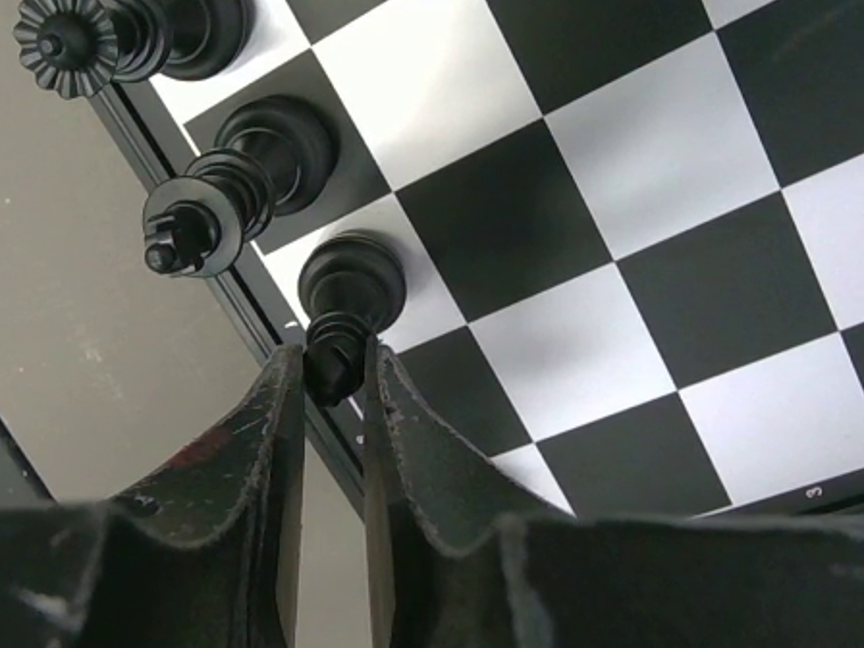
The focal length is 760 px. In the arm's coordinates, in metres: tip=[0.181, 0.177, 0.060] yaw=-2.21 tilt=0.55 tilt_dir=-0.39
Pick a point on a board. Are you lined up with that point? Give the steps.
Board: pixel (629, 49)
Going straight down, the gripper lands at: (337, 361)
Error right in the image ≈ 0.054 m
Error up in the image ≈ 0.059 m
Image right, in the arm's axes = (cos(yaw), sin(yaw)) = (cos(-2.21), sin(-2.21)) = (-0.597, -0.803)
Image up, in the arm's axes = (-sin(yaw), cos(yaw)) = (0.803, -0.597)
Move = error right × image right + error up × image up = 0.054 × (-0.597, -0.803) + 0.059 × (0.803, -0.597) = (0.015, -0.079) m
Goal = tip + move = (0.181, 0.177) + (0.015, -0.079) = (0.196, 0.098) m
Distance to move = √(0.015² + (-0.079)²) = 0.080 m
Lined up (within 0.02 m)? 0.080 ≥ 0.02, so no
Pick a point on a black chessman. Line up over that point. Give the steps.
Black chessman: pixel (139, 22)
Going straight down, the gripper lands at: (337, 361)
Error right in the image ≈ -0.032 m
Error up in the image ≈ 0.063 m
Image right, in the arm's axes = (cos(yaw), sin(yaw)) = (cos(-2.21), sin(-2.21)) = (-0.597, -0.803)
Image up, in the arm's axes = (-sin(yaw), cos(yaw)) = (0.803, -0.597)
Move = error right × image right + error up × image up = -0.032 × (-0.597, -0.803) + 0.063 × (0.803, -0.597) = (0.070, -0.012) m
Goal = tip + move = (0.181, 0.177) + (0.070, -0.012) = (0.251, 0.165) m
Distance to move = √(0.070² + (-0.012)²) = 0.071 m
Lined up before moving (within 0.02 m)? 0.071 ≥ 0.02, so no
